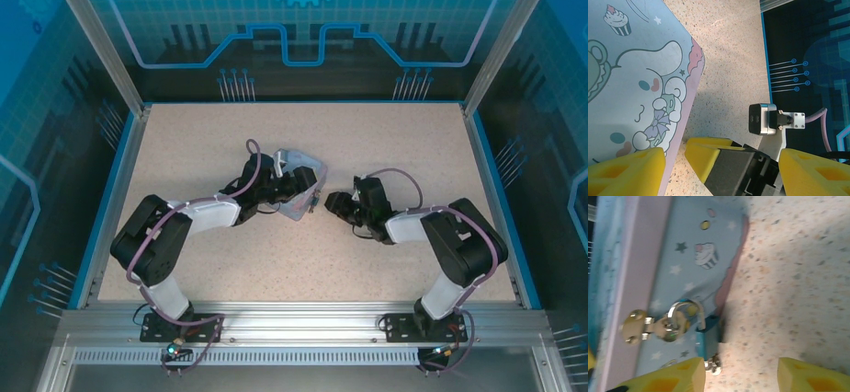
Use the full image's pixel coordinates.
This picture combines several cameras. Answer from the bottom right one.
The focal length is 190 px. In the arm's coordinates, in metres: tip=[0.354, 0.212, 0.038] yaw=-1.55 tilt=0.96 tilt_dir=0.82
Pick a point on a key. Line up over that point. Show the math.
Key: pixel (712, 364)
Where the gripper would land: (773, 359)
Offset right in the picture ≈ -0.055 m
Offset up in the picture ≈ -0.011 m
Picture right, in the arm's axes = (cos(yaw), sin(yaw)) = (cos(-1.55), sin(-1.55)) = (0.021, -1.000)
Picture up, in the arm's axes = (-sin(yaw), cos(yaw)) = (1.000, 0.021)
Move = offset right × picture right + offset up × picture up = -0.055 × (0.021, -1.000) + (-0.011) × (1.000, 0.021) = (-0.012, 0.055) m
Target = tip + move = (0.354, 0.212) + (-0.012, 0.055) = (0.342, 0.267) m
Length of the move = √((-0.012)² + 0.055²) = 0.056 m
Lined up before the move (within 0.02 m)? 0.056 ≥ 0.02, so no
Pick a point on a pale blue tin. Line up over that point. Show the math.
Pale blue tin: pixel (688, 244)
Where the gripper would land: (773, 359)
Offset right in the picture ≈ -0.025 m
Offset up in the picture ≈ 0.068 m
Picture right, in the arm's axes = (cos(yaw), sin(yaw)) = (cos(-1.55), sin(-1.55)) = (0.021, -1.000)
Picture up, in the arm's axes = (-sin(yaw), cos(yaw)) = (1.000, 0.021)
Move = offset right × picture right + offset up × picture up = -0.025 × (0.021, -1.000) + 0.068 × (1.000, 0.021) = (0.067, 0.026) m
Target = tip + move = (0.354, 0.212) + (0.067, 0.026) = (0.421, 0.238) m
Length of the move = √(0.067² + 0.026²) = 0.072 m
Lined up before the move (within 0.02 m)? 0.072 ≥ 0.02, so no
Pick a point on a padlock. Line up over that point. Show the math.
Padlock: pixel (709, 334)
Where the gripper would land: (773, 359)
Offset right in the picture ≈ -0.042 m
Offset up in the picture ≈ 0.014 m
Picture right, in the arm's axes = (cos(yaw), sin(yaw)) = (cos(-1.55), sin(-1.55)) = (0.021, -1.000)
Picture up, in the arm's axes = (-sin(yaw), cos(yaw)) = (1.000, 0.021)
Move = offset right × picture right + offset up × picture up = -0.042 × (0.021, -1.000) + 0.014 × (1.000, 0.021) = (0.013, 0.042) m
Target = tip + move = (0.354, 0.212) + (0.013, 0.042) = (0.367, 0.254) m
Length of the move = √(0.013² + 0.042²) = 0.044 m
Lined up before the move (within 0.02 m)? 0.044 ≥ 0.02, so no
